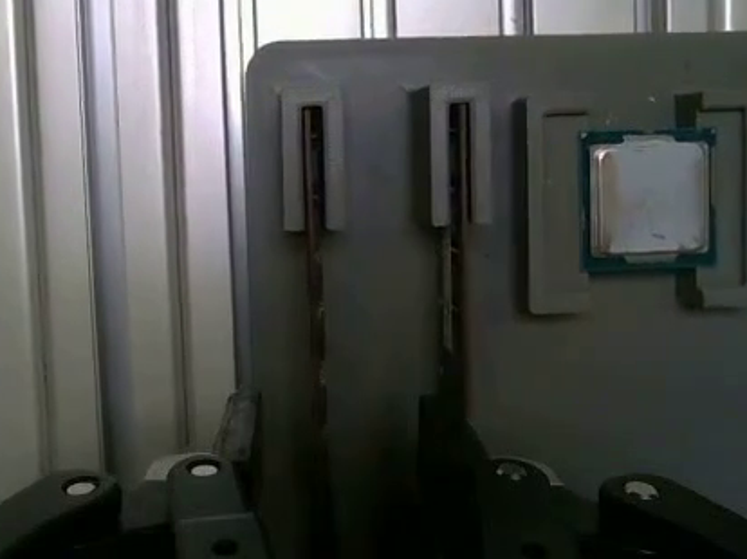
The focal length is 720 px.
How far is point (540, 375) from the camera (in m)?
0.197
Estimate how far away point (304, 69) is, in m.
0.191
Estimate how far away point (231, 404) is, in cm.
15.3
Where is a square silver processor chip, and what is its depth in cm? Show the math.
Location: (648, 195)
Edge pixels: (649, 136), (649, 258)
Span in pixels = 258 - 136 = 122 px
Real span ≈ 3.2 cm
Distance = focal length * real span / span in pixels = 720 * 3.2 / 122 = 18.9 cm
